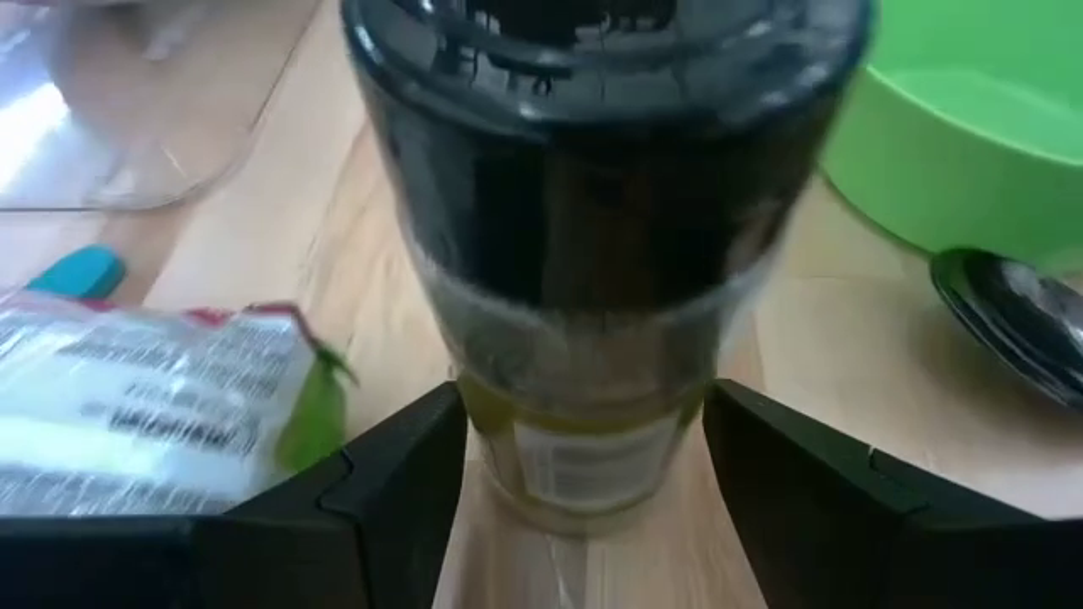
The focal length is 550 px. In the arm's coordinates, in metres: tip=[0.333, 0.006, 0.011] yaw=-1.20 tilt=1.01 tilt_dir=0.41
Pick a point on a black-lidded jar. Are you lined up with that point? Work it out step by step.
Black-lidded jar: at (599, 126)
Where the gripper would land if lowered straight down: (595, 406)
Offset right in the image ≈ -0.001 m
Offset up in the image ≈ -0.014 m (measured in the arm's xy plane; from this camera angle, the point appears above the landing spot)
Image right, in the arm's axes = (cos(yaw), sin(yaw)) = (cos(-1.20), sin(-1.20)) = (0.362, -0.932)
Image up, in the arm's axes = (-sin(yaw), cos(yaw)) = (0.932, 0.362)
Move = offset right × image right + offset up × image up = -0.001 × (0.362, -0.932) + (-0.014) × (0.932, 0.362) = (-0.013, -0.004) m
New position = tip + move = (0.333, 0.006) + (-0.013, -0.004) = (0.320, 0.002) m
Length of the move = √((-0.013)² + (-0.004)²) = 0.014 m
Lined up (within 0.02 m)? 0.014 < 0.02, so yes
